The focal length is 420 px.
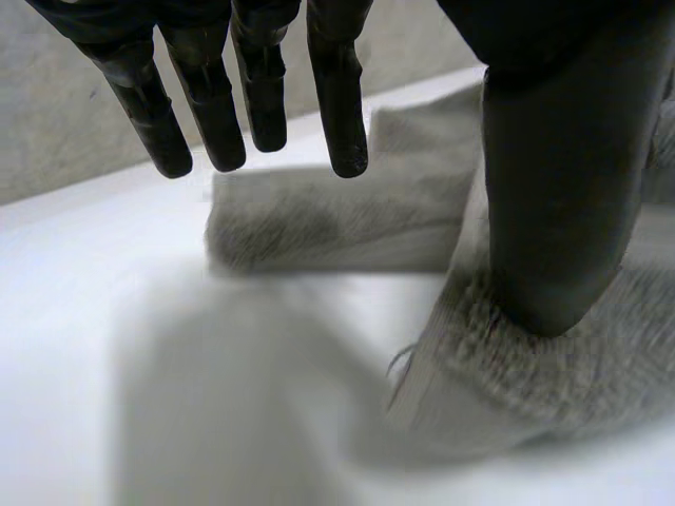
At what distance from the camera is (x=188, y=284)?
290 mm

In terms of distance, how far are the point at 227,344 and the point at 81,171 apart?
1.436 ft

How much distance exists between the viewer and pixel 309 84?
0.66m

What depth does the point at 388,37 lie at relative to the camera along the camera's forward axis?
70.6 centimetres

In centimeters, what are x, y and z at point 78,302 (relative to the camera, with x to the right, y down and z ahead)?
(-17.7, 3.1, 28.0)

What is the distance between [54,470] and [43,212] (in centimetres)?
36.4

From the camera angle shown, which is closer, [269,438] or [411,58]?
[269,438]

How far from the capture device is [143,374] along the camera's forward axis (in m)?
0.23

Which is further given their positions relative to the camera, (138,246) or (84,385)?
(138,246)

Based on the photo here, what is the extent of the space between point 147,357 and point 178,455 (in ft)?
0.23

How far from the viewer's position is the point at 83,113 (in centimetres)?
52.5

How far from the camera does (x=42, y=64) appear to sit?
48.9 cm

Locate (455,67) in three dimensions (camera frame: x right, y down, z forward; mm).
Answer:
(226, -366, 798)

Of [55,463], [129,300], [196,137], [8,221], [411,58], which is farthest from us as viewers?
[411,58]

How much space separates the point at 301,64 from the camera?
64.6 centimetres

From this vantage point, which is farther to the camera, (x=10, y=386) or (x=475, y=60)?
(x=475, y=60)

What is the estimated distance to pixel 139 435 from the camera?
0.20m

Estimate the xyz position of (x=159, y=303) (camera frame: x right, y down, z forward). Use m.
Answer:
(-0.119, 0.031, 0.275)

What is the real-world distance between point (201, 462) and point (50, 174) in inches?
19.67

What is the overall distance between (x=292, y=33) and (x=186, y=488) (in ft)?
2.05

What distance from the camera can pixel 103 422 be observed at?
0.673ft

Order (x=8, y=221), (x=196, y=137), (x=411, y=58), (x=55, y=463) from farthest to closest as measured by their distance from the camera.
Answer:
(x=411, y=58) > (x=196, y=137) > (x=8, y=221) > (x=55, y=463)
